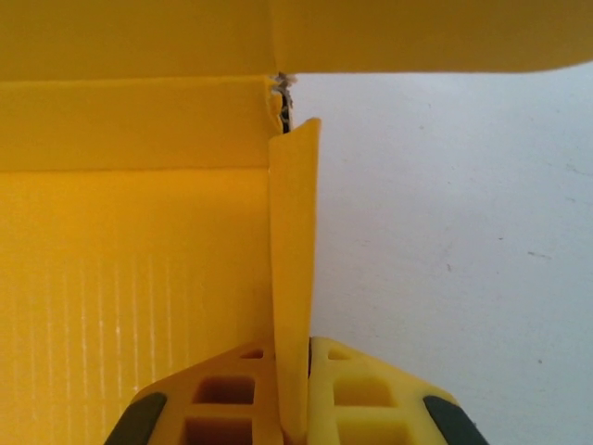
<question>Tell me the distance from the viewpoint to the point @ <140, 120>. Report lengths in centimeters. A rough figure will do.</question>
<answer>Around 9cm.</answer>
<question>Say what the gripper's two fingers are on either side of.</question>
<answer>The two fingers are on either side of an upright yellow-orange cardboard flap.</answer>
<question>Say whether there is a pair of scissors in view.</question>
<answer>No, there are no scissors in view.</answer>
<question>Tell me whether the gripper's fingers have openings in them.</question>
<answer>Yes, they do.</answer>
